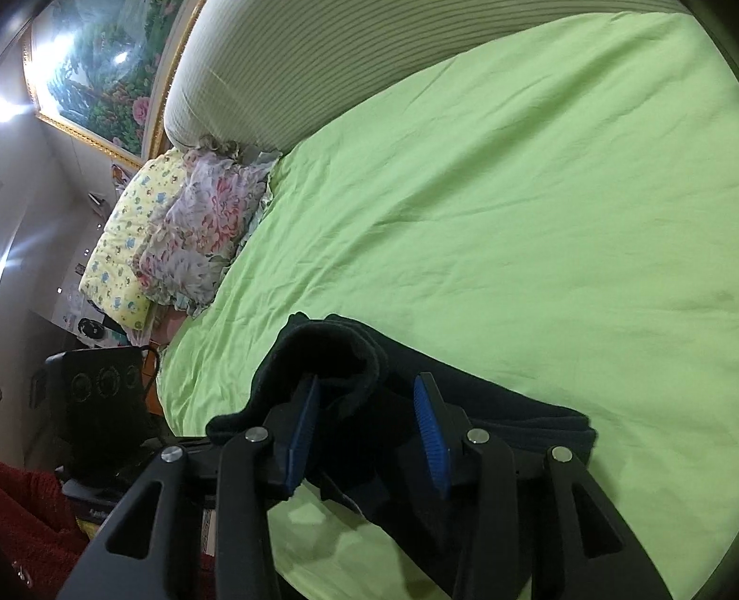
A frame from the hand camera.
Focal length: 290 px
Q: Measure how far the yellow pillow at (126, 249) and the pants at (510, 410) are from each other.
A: 846 millimeters
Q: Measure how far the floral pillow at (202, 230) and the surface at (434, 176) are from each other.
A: 551 millimeters
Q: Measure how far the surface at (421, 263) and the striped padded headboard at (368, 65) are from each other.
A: 325 millimeters
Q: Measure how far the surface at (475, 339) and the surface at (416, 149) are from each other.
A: 214 millimeters
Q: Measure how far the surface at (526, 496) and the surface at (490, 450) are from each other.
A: 21 millimeters
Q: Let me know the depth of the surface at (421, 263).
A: 244 millimeters
